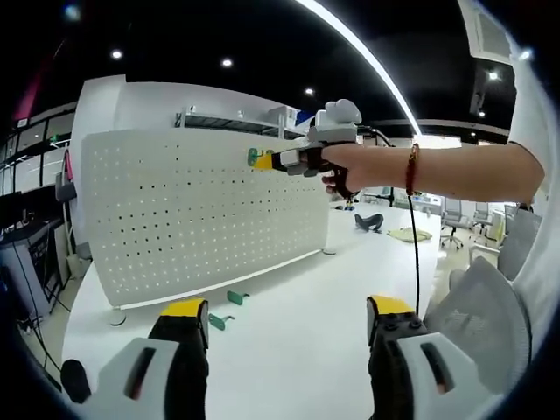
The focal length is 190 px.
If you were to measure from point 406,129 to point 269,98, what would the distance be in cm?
408.5

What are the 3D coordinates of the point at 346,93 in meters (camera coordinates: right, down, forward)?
(1.338, -2.586, 3.184)

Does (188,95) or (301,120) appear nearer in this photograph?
(188,95)

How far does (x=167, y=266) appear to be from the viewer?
0.330 meters

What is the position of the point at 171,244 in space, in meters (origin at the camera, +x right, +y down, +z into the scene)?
(-0.237, 0.063, 0.332)

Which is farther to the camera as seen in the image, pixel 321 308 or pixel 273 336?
pixel 321 308

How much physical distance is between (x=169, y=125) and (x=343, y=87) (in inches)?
128.73

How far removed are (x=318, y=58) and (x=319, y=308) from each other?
3.223 meters

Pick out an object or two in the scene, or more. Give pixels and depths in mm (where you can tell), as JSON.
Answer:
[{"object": "white table", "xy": [297, 324], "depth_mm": 312}, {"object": "pegboard", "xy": [201, 219], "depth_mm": 374}, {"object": "mounted hook", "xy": [252, 157]}]

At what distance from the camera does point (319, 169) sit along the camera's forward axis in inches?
12.15

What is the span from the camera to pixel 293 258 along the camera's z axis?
58.8 centimetres

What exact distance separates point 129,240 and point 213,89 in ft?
10.175

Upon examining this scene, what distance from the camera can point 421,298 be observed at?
0.336 metres

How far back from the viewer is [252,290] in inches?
16.52

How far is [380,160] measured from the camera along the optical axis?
0.206m

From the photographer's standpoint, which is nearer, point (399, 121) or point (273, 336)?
point (273, 336)

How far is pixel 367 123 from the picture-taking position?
14.766 feet

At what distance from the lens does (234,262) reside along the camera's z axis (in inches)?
17.47
